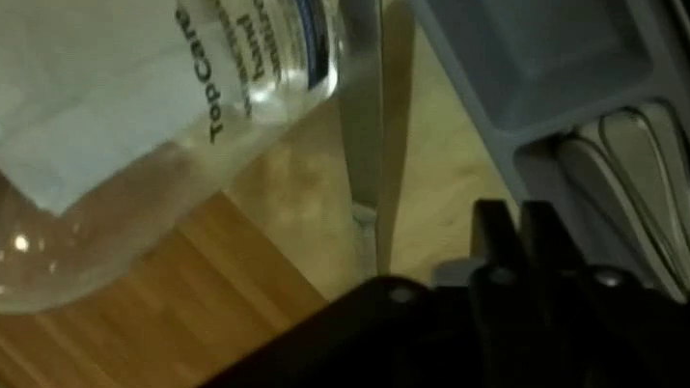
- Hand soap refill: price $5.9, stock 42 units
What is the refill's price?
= $5.9
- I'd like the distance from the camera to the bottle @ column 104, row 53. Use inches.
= 6.9
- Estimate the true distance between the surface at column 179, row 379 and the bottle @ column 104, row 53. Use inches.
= 78.4
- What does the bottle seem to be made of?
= Clear plastic
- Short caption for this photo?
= Clear bottle near a gray tray
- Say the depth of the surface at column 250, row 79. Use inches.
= 8.6
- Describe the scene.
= A clear bottle with printed text lies at the left, over a light wooden surface with a browner wood area below. A gray compartment tray holding a metal wire utensil is at the right. Dark gripper parts show along the bottom, and a flat strip-like object stands near the middle.
